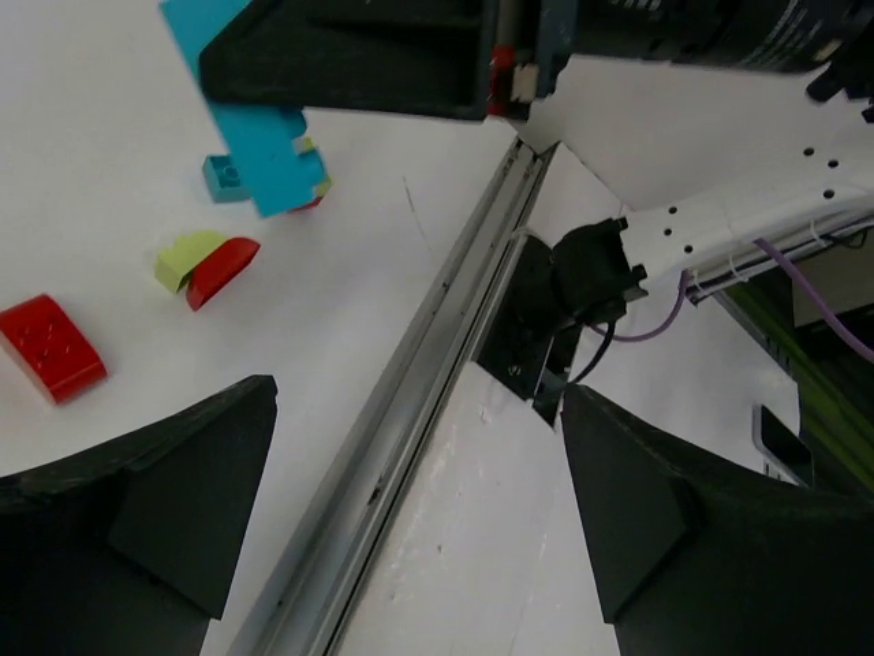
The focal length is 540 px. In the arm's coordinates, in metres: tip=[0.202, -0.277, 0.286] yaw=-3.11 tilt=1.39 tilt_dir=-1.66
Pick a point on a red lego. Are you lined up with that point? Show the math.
Red lego: at (47, 345)
Going straight down, the gripper lands at: (208, 513)
Gap right in the image ≈ -0.112 m
Gap up in the image ≈ 0.077 m
Image right, in the arm's axes = (cos(yaw), sin(yaw)) = (cos(-3.11), sin(-3.11)) = (-1.000, -0.032)
Image up, in the arm's axes = (-sin(yaw), cos(yaw)) = (0.032, -1.000)
Move = gap right * image right + gap up * image up = -0.112 * (-1.000, -0.032) + 0.077 * (0.032, -1.000) = (0.114, -0.073) m
New position = tip + move = (0.202, -0.277) + (0.114, -0.073) = (0.316, -0.350) m
Distance to move = sqrt(0.114^2 + (-0.073)^2) = 0.135 m
Lined up (within 0.02 m)? 0.135 >= 0.02, so no
